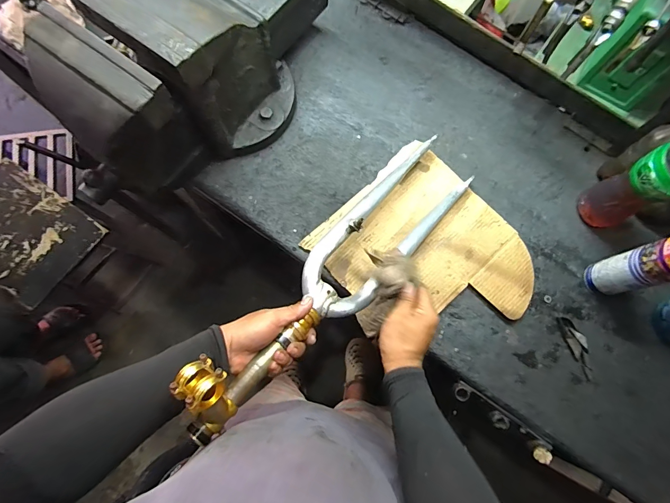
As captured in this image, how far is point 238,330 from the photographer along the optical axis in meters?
0.486

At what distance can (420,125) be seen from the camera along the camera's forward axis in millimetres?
755

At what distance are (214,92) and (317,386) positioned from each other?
1119 millimetres

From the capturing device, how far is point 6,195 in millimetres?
1053

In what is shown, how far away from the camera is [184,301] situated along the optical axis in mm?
1550

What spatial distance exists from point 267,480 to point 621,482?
24.15 inches

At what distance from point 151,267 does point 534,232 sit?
4.572ft

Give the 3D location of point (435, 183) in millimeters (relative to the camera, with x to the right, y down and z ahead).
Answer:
(200, -134, 705)

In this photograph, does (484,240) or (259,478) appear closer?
(259,478)

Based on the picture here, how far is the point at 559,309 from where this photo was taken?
65.4cm

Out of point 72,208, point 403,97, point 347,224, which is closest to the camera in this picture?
point 347,224

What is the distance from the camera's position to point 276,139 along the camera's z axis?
74.3 cm

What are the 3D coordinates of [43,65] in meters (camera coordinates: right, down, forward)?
(-0.371, -0.236, 0.486)

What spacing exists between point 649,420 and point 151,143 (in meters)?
0.947

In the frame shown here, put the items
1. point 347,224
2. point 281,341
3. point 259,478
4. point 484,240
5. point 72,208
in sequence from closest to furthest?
point 259,478 → point 281,341 → point 347,224 → point 484,240 → point 72,208

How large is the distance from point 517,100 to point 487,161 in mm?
158

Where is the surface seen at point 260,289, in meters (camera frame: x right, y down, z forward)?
(-0.327, 0.173, 1.609)

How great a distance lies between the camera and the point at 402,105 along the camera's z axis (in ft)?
2.520

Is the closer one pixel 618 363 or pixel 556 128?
pixel 618 363

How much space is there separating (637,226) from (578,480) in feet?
2.512

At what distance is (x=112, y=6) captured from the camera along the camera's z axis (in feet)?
1.641

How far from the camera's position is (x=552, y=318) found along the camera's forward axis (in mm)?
646
